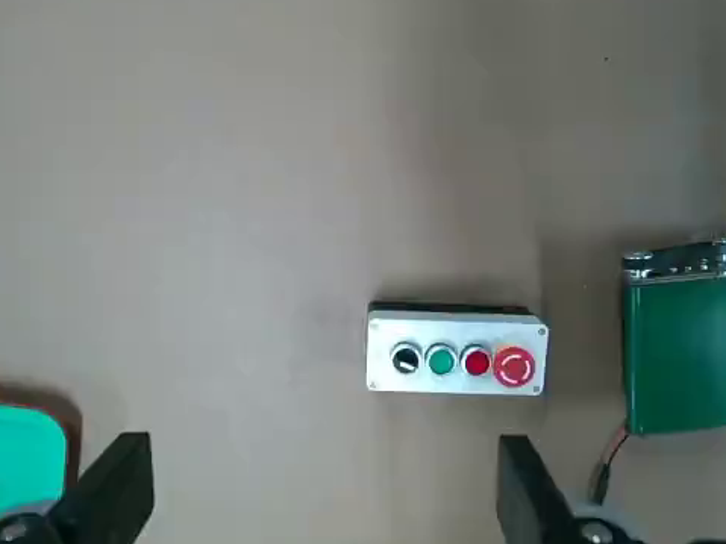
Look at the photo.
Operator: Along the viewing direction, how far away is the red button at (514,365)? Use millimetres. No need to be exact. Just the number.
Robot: 538
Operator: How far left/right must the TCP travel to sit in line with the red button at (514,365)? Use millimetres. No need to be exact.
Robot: right 143
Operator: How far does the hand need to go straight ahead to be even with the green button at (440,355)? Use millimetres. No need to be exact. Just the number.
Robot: 384
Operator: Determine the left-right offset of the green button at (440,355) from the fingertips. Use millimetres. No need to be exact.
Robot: right 76
